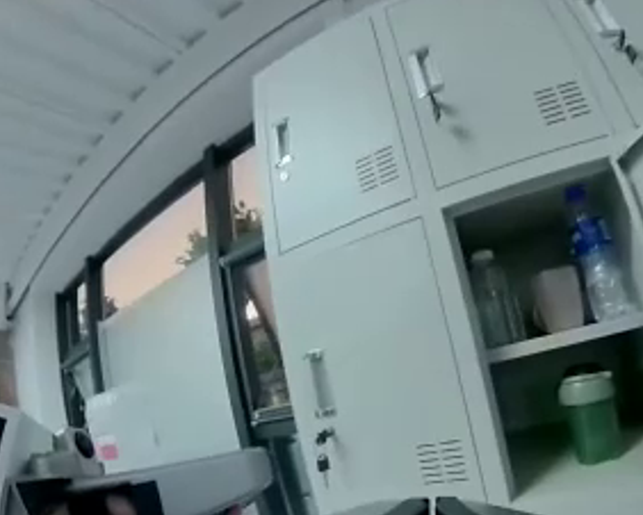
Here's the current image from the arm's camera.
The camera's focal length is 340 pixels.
Estimate the camera's range to the spot at (578, 42). In meters, please.
Around 0.40 metres
Estimate the camera's range to the spot at (377, 244). In meters, please.
Around 0.52 metres
Estimate the camera's range to the spot at (249, 443). In meters, please.
Around 1.48 metres
Estimate the camera's range to the spot at (375, 470). In meters, please.
Around 0.44 metres
